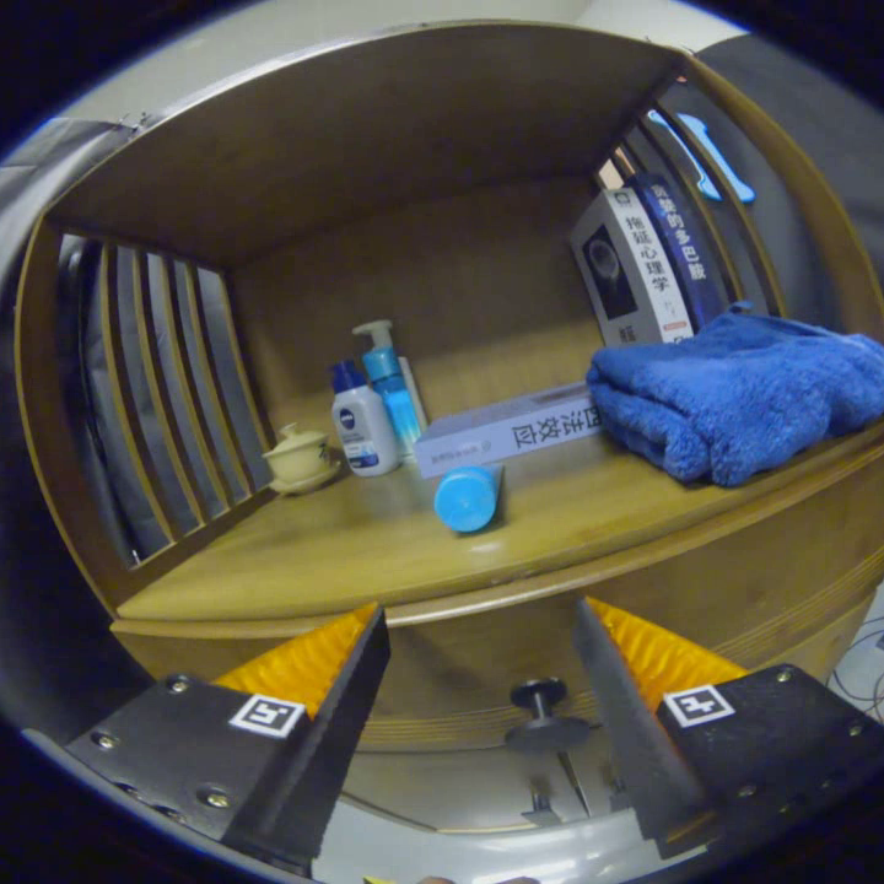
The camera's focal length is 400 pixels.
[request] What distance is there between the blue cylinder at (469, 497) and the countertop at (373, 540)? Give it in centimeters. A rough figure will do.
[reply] 7 cm
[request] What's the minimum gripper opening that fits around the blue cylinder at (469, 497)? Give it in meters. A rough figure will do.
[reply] 0.03 m
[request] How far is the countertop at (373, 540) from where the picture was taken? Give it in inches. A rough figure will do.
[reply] 9 in
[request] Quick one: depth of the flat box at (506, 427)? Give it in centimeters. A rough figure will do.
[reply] 32 cm
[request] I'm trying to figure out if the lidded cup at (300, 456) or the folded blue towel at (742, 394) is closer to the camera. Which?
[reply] the folded blue towel
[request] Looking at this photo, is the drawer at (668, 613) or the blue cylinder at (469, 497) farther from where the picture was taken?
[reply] the blue cylinder
